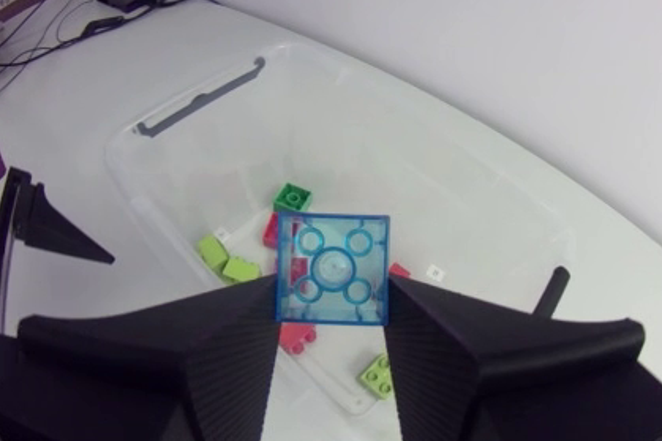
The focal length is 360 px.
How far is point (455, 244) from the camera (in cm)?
27.0
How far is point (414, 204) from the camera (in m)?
0.284
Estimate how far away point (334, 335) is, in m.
0.317
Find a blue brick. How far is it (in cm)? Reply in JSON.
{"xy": [334, 272], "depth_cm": 9.6}
